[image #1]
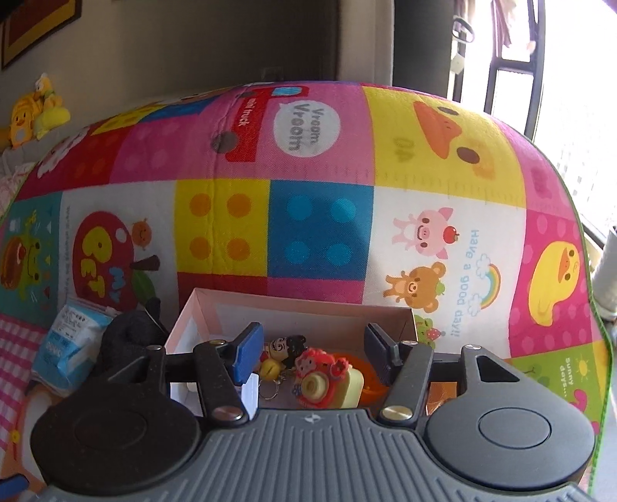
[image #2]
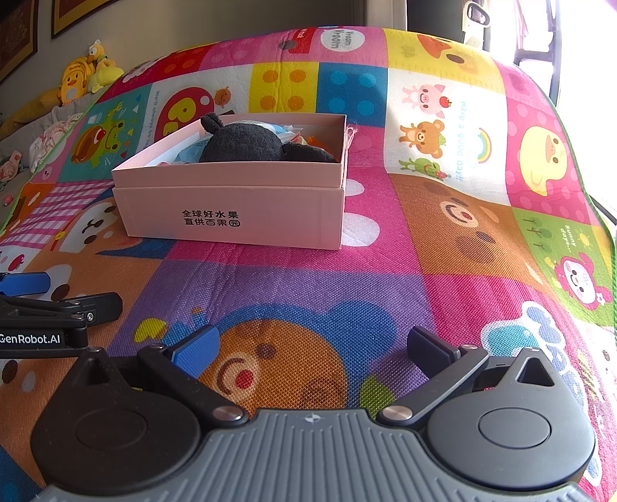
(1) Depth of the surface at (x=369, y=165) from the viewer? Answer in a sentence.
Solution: The surface at (x=369, y=165) is at a depth of 37.2 centimeters.
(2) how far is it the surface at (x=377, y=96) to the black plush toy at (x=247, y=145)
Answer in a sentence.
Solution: Between the surface at (x=377, y=96) and the black plush toy at (x=247, y=145), the distance is 25.2 centimeters.
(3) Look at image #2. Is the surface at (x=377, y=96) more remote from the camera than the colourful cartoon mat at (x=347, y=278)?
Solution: Yep
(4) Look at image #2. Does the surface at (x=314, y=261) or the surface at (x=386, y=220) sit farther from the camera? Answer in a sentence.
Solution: For the surface at (x=314, y=261) versus the surface at (x=386, y=220), the deeper object is the surface at (x=386, y=220).
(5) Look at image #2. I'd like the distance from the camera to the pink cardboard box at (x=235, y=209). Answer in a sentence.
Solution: Measured from the camera, the pink cardboard box at (x=235, y=209) is 20.4 centimeters away.
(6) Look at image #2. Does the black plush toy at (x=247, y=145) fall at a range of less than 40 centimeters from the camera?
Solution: Yep
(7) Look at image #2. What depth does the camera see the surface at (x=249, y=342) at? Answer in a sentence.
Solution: Looking through the camera, the surface at (x=249, y=342) is about 15.5 centimeters away.
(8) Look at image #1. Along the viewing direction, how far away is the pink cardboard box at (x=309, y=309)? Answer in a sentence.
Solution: In camera coordinates, the pink cardboard box at (x=309, y=309) has a depth of 24.4 centimeters.
